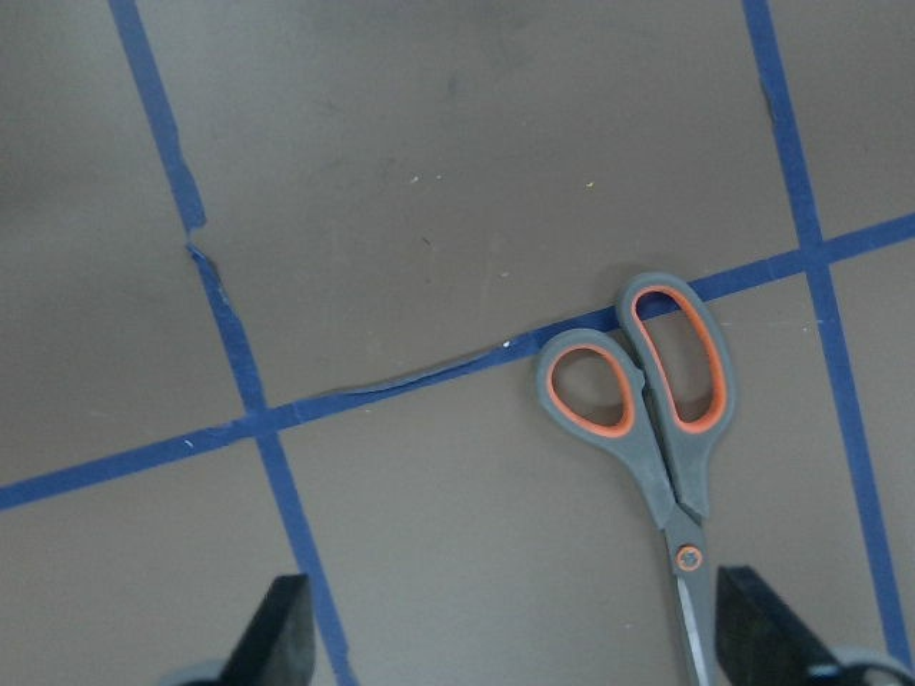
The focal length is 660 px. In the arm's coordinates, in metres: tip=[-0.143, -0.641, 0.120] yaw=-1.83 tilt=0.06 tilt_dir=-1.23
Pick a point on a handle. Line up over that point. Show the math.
Handle: at (691, 442)
Where the gripper would land: (478, 462)
Error right in the image ~ 0.088 m
Error up in the image ~ 0.009 m
Image right, in the arm's axes = (cos(yaw), sin(yaw)) = (cos(-1.83), sin(-1.83)) = (-0.256, -0.967)
Image up, in the arm's axes = (-sin(yaw), cos(yaw)) = (0.967, -0.256)
Move = error right * image right + error up * image up = 0.088 * (-0.256, -0.967) + 0.009 * (0.967, -0.256) = (-0.014, -0.087) m
New position = tip + move = (-0.143, -0.641) + (-0.014, -0.087) = (-0.157, -0.728) m
Distance to move = sqrt((-0.014)**2 + (-0.087)**2) = 0.088 m
Lined up to begin with (within 0.02 m)? 0.088 >= 0.02, so no
